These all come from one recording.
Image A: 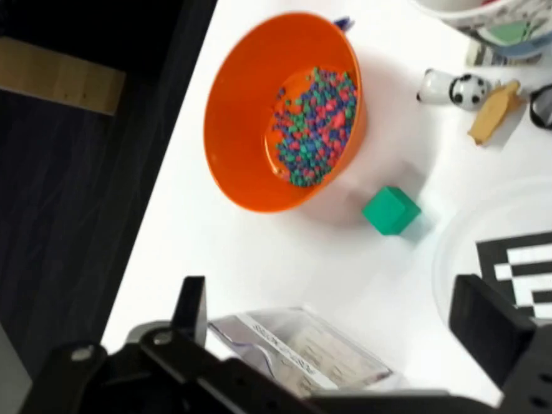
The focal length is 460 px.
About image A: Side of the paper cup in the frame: right.
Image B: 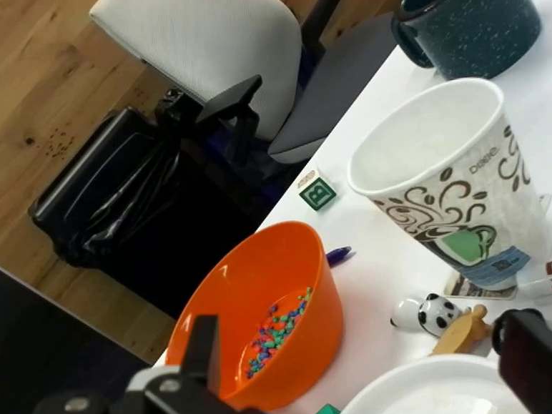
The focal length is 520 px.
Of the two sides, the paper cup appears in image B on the right.
